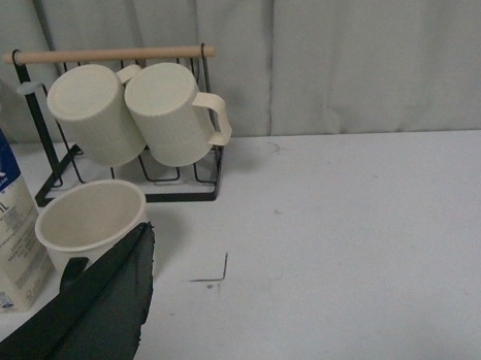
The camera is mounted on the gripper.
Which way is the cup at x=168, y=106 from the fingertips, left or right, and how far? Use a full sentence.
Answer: Lining my fingers up with the cup at x=168, y=106 takes a sideways move of 11.1 cm left.
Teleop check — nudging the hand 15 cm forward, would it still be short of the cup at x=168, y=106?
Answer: yes
